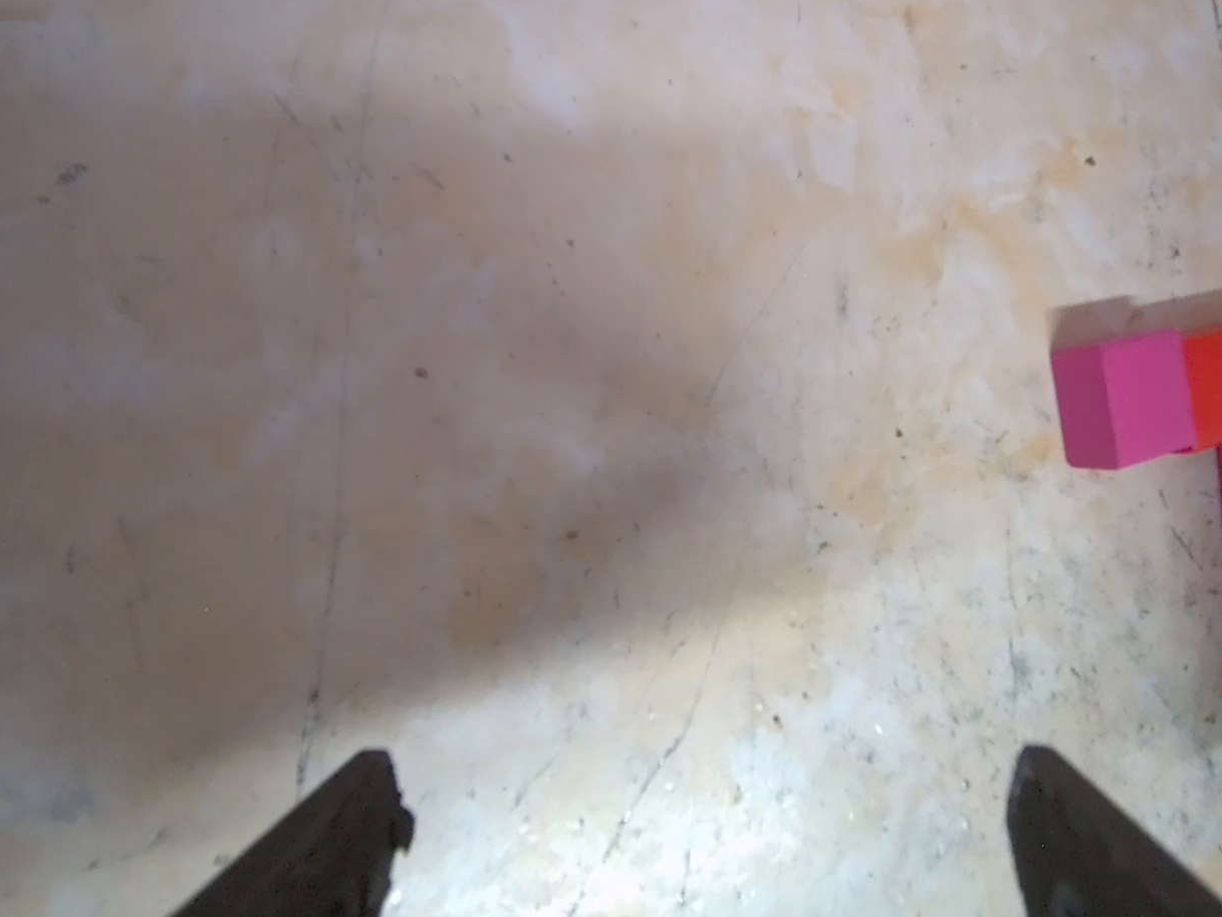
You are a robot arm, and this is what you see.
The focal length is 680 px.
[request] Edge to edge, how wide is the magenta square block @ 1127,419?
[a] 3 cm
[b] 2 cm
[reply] a
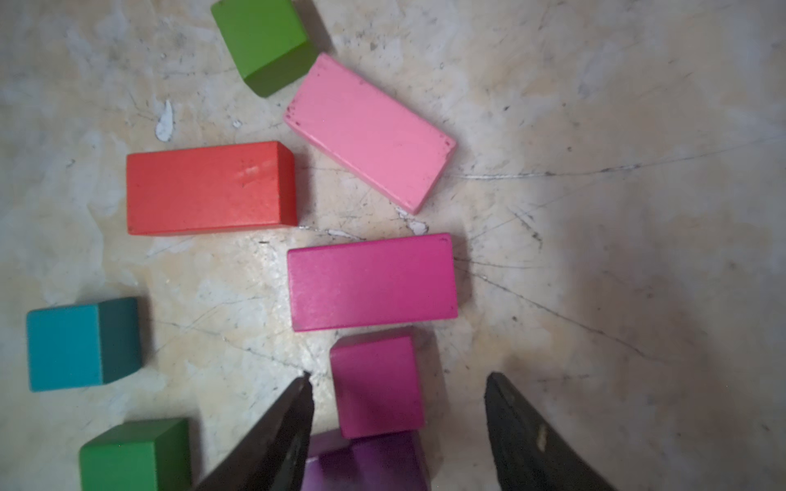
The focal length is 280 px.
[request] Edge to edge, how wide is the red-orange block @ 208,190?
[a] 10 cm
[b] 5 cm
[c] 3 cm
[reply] c
